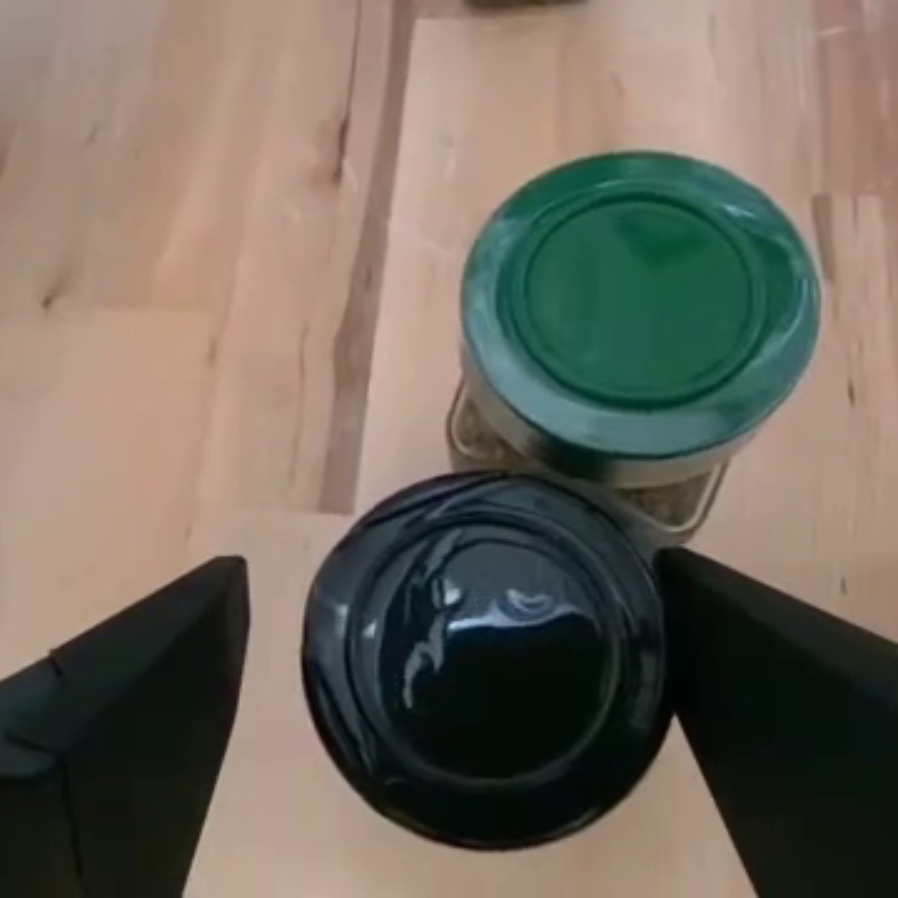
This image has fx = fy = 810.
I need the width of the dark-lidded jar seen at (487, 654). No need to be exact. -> 42 millimeters.
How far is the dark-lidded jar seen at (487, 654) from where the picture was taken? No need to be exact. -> 92 millimeters.
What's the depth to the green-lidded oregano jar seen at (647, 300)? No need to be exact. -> 102 millimeters.
